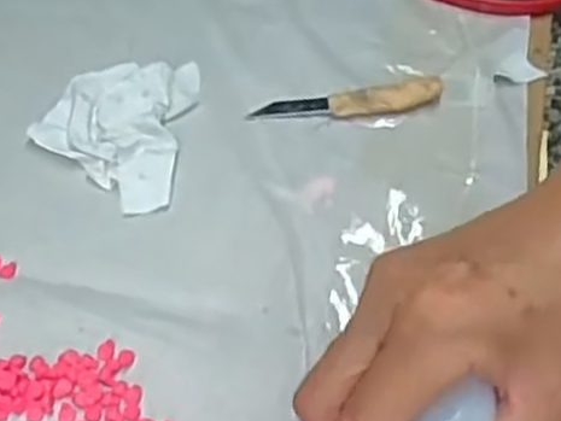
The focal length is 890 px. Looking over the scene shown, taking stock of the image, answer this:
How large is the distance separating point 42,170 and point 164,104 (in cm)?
6.2

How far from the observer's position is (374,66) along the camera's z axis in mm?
422

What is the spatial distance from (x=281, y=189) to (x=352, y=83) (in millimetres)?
69

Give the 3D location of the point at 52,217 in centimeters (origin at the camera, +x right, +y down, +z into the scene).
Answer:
(-9.7, 0.3, 37.5)

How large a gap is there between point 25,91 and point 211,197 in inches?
4.24

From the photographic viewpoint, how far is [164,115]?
398mm

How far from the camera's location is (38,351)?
1.113ft

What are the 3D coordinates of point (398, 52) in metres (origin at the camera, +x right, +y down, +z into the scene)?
(0.056, -0.075, 0.427)

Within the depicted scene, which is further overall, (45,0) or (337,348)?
(45,0)

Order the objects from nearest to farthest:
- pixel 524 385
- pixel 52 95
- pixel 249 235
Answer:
pixel 524 385 < pixel 249 235 < pixel 52 95

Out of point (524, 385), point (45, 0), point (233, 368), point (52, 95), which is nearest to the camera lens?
point (524, 385)

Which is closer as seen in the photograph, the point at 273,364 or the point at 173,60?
the point at 273,364

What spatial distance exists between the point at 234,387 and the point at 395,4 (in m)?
0.214

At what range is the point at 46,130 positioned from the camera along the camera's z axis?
0.393 meters

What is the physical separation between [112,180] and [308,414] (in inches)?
5.67

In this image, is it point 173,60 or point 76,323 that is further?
point 173,60

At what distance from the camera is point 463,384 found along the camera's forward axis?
0.271 meters

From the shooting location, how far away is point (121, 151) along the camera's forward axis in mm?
384

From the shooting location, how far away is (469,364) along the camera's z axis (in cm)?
26.5

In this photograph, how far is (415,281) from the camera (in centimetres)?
27.5

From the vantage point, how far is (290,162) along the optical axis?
387 millimetres

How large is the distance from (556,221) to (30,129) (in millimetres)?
227

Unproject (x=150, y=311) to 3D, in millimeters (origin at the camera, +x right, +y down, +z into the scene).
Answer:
(-51, 40, 349)
